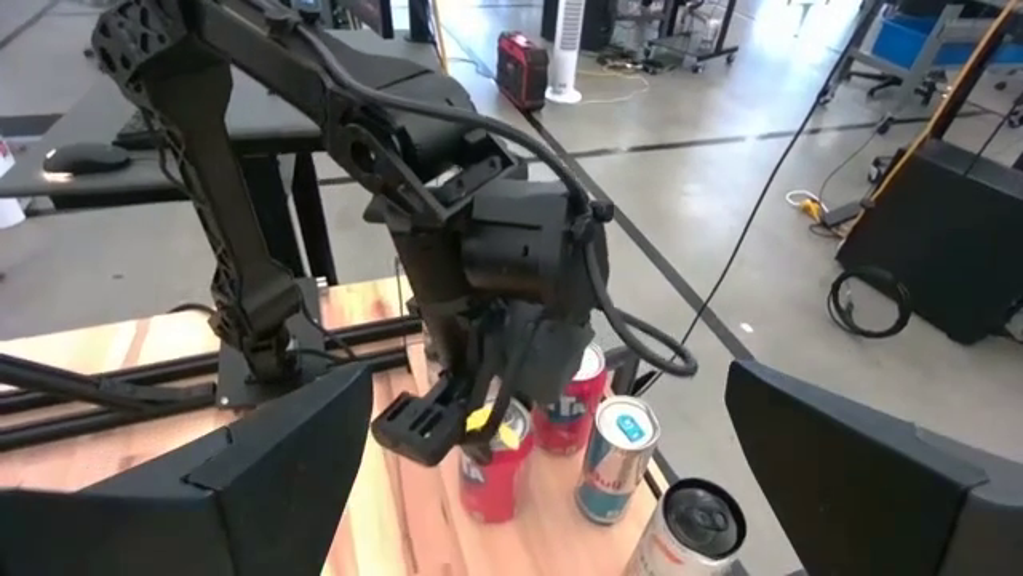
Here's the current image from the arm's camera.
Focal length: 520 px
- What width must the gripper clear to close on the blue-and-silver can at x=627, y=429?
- 5.0 cm
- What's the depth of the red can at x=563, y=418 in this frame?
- 49.6 cm
